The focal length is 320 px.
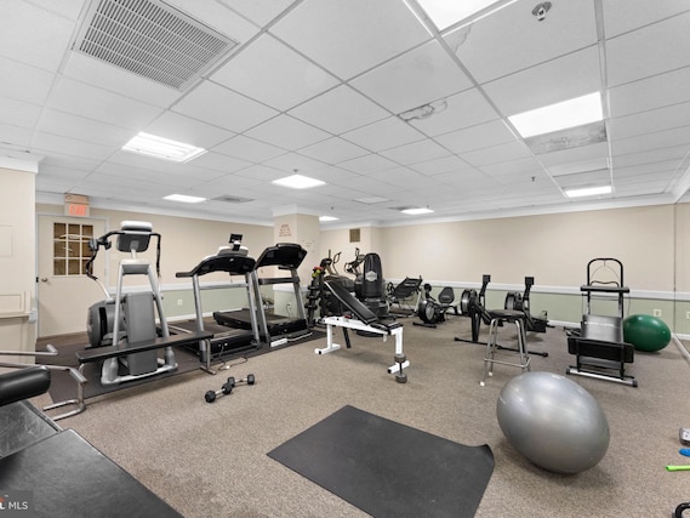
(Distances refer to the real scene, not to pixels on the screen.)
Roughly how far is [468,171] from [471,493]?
12.1 feet

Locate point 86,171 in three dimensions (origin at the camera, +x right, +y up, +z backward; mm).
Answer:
(-3509, 1184, -4207)

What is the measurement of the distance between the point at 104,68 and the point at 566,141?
3.96 m

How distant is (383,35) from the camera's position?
1737mm

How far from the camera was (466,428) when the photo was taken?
2581mm

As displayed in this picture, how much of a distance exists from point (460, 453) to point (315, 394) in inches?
56.9

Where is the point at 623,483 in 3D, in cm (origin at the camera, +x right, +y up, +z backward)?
(171, -138, -200)

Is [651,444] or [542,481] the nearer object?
[542,481]

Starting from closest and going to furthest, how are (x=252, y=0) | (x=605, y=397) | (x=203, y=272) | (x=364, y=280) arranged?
(x=252, y=0) < (x=605, y=397) < (x=203, y=272) < (x=364, y=280)

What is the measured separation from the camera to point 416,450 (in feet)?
7.43

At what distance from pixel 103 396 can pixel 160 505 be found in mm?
2765

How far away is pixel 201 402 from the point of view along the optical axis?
9.77 feet

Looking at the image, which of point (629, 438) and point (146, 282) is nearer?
point (629, 438)

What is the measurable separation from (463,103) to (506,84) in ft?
1.08

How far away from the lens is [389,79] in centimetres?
216

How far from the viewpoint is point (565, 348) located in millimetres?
4985

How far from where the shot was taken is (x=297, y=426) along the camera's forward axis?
2.57 metres

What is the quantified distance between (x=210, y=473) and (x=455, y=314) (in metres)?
6.67

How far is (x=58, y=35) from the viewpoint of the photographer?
1689 mm

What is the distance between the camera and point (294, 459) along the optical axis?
2142 millimetres

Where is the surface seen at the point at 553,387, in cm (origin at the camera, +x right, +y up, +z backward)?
(137, -85, -213)

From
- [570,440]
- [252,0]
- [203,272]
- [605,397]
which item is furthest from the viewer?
[203,272]

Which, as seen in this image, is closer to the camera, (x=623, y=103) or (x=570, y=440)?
(x=570, y=440)
